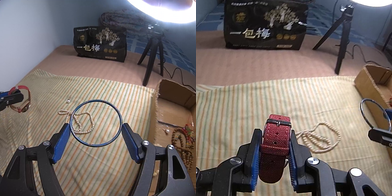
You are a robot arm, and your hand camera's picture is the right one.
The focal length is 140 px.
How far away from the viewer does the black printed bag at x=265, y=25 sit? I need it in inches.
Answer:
Roughly 14.3 in from the viewpoint.
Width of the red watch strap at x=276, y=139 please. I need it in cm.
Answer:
It measures about 2.0 cm.
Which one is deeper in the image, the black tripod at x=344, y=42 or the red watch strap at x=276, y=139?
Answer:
The black tripod is the more distant one.
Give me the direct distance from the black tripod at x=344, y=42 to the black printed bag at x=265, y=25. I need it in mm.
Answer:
The distance is about 225 mm.
